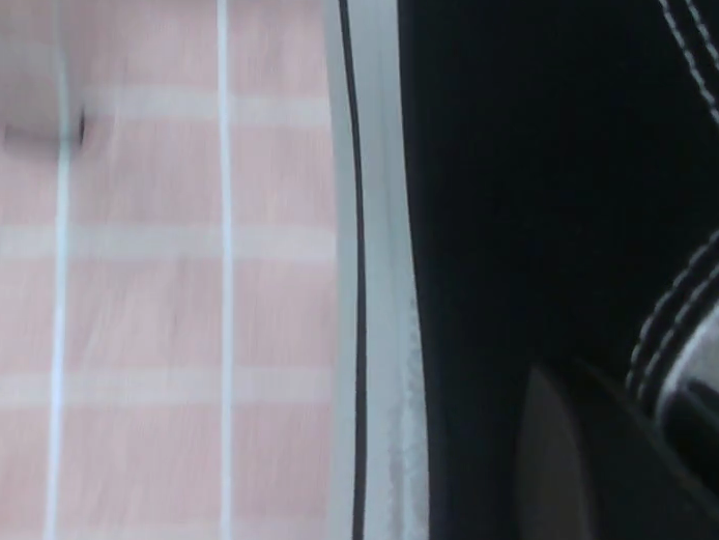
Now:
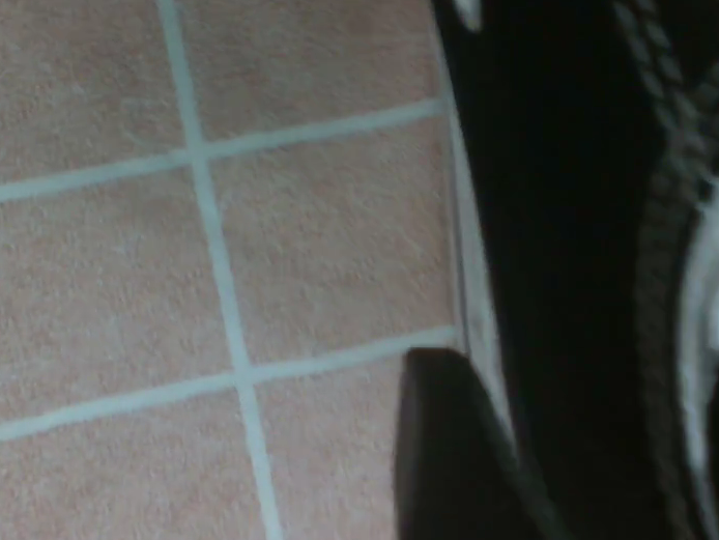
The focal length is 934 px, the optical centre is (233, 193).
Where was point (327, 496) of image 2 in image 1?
out of view
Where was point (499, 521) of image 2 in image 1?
on the gripper
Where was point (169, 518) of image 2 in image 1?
out of view
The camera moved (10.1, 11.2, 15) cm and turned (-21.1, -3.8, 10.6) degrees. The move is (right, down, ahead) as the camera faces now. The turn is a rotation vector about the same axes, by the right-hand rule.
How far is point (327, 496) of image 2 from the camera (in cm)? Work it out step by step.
Same point in image 1: out of view, so can't triangulate
Depth by eye: about 16.6 cm
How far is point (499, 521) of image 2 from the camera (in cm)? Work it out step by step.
Same point in image 1: it moves with the camera, so can't triangulate
Depth by eye: about 8.3 cm
